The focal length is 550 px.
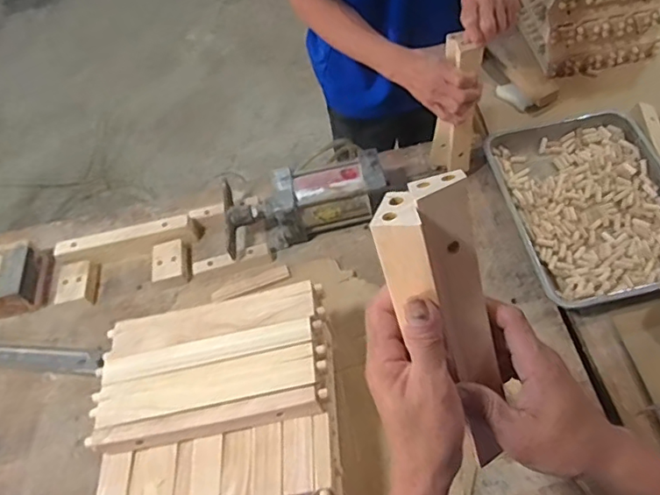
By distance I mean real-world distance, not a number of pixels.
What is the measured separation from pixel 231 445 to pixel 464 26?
24.97 inches

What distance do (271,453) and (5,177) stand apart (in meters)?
2.263

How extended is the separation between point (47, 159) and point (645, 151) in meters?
2.366

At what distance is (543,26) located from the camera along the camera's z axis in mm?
1076

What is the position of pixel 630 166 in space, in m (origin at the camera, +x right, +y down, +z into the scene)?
(0.541, -0.147, 0.918)

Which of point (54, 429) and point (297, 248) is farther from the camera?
point (297, 248)

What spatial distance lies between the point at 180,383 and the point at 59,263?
0.445 metres

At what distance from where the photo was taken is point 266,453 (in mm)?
654

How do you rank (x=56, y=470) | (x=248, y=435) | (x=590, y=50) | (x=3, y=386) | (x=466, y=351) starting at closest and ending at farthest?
(x=466, y=351), (x=248, y=435), (x=56, y=470), (x=3, y=386), (x=590, y=50)

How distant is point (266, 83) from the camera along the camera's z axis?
247.2 cm

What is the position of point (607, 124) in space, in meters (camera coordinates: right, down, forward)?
(0.531, -0.235, 0.979)

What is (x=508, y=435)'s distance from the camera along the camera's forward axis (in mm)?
392

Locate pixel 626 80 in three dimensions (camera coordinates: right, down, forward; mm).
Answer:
(635, -360, 1090)

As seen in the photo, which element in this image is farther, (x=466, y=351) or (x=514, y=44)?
(x=514, y=44)

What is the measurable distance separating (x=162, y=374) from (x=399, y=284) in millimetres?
427

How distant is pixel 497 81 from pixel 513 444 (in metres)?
0.952

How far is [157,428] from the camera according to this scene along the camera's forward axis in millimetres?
670

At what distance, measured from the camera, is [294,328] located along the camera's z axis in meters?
0.695

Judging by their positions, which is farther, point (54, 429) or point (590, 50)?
point (590, 50)

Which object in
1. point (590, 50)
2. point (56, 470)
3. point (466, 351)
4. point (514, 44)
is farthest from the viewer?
point (514, 44)

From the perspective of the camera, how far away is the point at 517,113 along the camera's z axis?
1.086m

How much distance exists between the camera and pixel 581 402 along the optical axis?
399 millimetres

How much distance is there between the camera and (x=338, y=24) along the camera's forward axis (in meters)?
0.921
